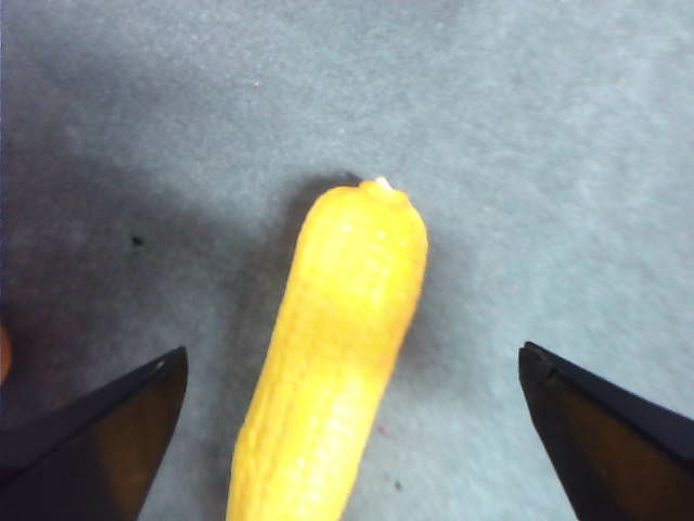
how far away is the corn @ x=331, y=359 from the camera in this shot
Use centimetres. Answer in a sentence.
Looking through the camera, the corn @ x=331, y=359 is about 14.2 centimetres away.
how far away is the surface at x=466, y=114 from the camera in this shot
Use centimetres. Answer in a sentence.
Looking through the camera, the surface at x=466, y=114 is about 18.7 centimetres away.
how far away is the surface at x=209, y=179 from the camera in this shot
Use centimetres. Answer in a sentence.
Looking through the camera, the surface at x=209, y=179 is about 18.4 centimetres away.
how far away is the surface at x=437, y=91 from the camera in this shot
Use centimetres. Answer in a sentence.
Looking through the camera, the surface at x=437, y=91 is about 18.7 centimetres away.
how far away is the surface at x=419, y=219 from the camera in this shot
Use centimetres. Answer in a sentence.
Looking through the camera, the surface at x=419, y=219 is about 15.7 centimetres away.
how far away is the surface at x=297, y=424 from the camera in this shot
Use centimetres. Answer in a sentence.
Looking through the camera, the surface at x=297, y=424 is about 14.1 centimetres away.
